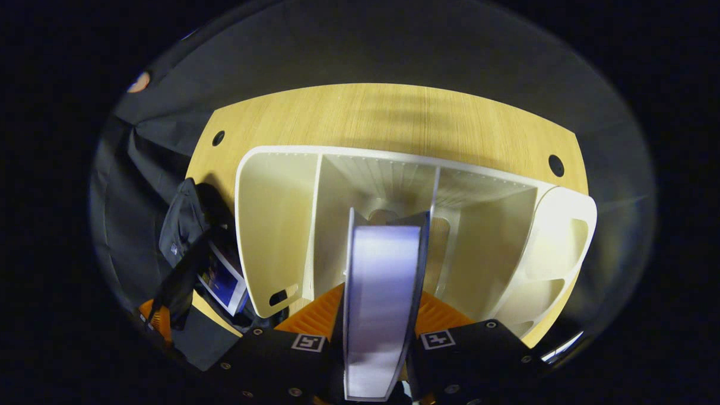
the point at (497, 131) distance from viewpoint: 0.271 m
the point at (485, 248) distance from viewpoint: 0.166 m
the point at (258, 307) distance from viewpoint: 0.183 m
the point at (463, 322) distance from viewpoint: 0.074 m
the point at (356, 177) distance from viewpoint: 0.180 m
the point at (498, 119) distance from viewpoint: 0.272 m
